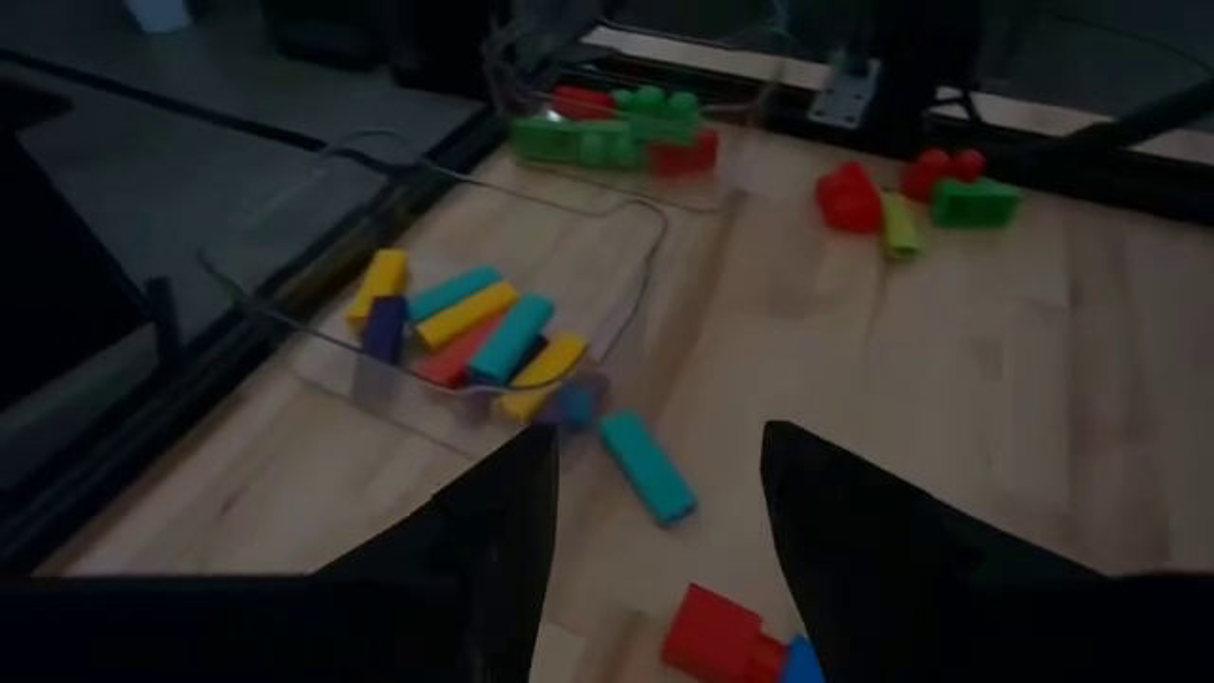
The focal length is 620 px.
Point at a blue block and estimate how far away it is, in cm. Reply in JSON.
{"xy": [659, 484], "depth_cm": 35.5}
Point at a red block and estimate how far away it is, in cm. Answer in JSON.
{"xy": [845, 192], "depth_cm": 53.2}
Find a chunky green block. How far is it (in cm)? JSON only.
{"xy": [972, 205], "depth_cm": 52.4}
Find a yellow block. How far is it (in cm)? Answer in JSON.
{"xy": [444, 325], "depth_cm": 43.3}
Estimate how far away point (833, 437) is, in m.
0.393
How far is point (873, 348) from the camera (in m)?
0.443
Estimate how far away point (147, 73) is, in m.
2.681
